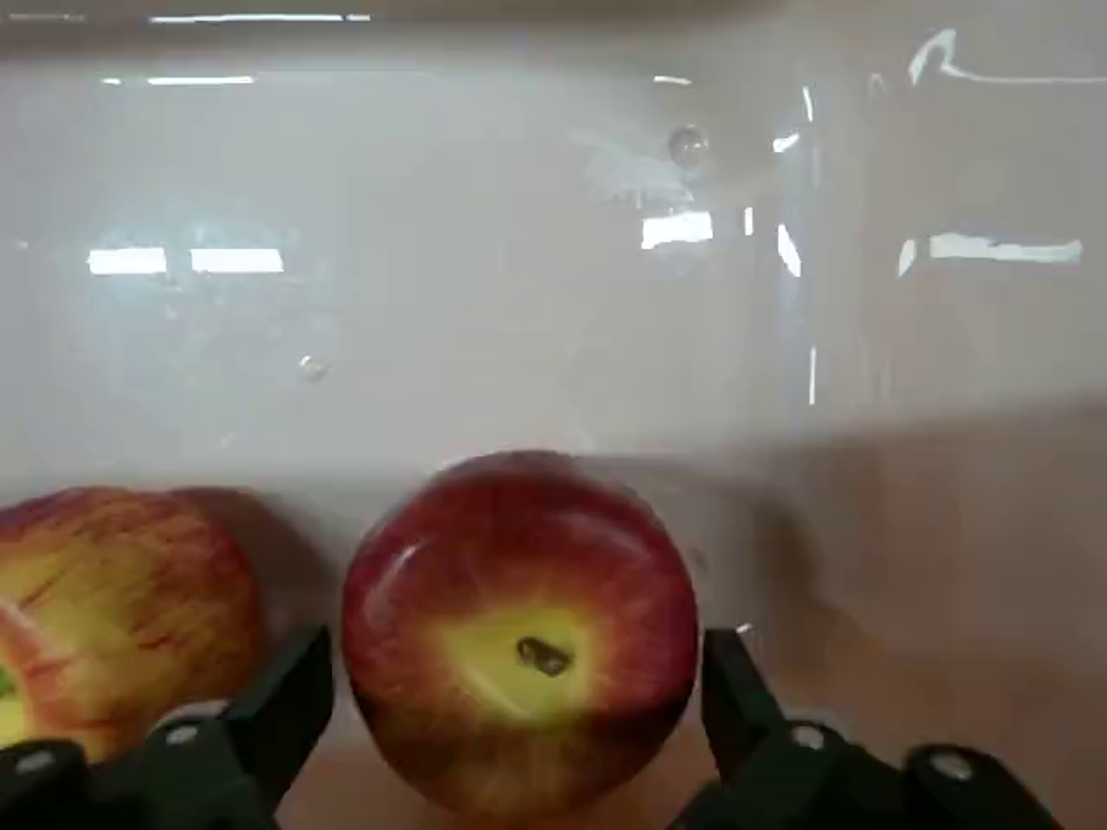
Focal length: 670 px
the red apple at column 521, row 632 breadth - 6 cm
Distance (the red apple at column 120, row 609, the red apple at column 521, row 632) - 8 cm
